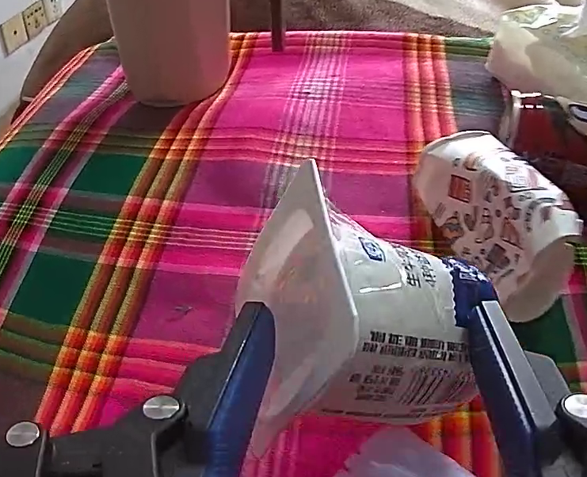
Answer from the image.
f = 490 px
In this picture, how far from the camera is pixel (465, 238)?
0.197 meters
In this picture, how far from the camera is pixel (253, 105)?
0.286 meters
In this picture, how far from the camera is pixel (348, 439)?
0.156 meters
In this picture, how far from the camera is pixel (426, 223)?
0.217 meters
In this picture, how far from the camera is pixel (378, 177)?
0.239 meters
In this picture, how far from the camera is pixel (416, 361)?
0.110 meters
